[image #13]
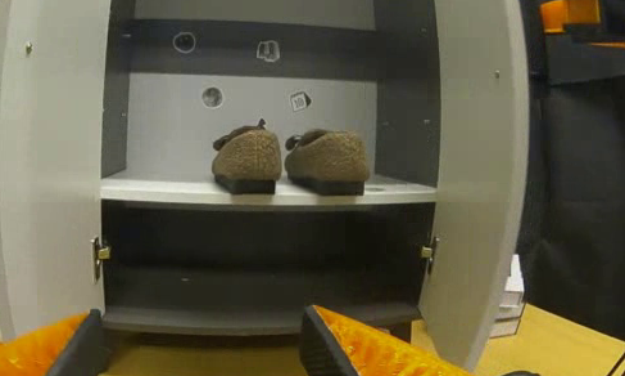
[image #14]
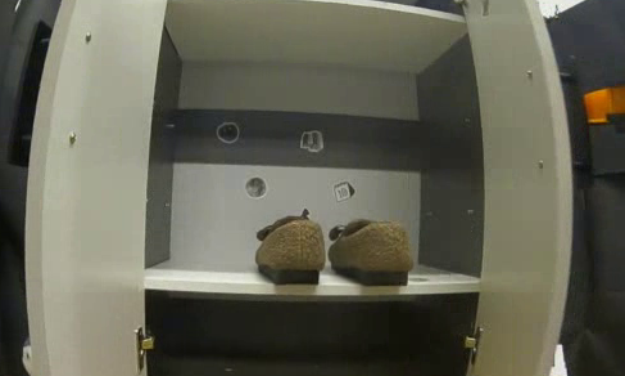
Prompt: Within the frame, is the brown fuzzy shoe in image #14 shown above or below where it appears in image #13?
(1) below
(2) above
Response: (1)

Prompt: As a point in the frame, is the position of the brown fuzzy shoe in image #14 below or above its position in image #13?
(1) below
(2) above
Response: (1)

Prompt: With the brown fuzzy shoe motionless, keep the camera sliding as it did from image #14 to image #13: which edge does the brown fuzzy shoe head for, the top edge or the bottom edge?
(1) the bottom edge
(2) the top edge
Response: (2)

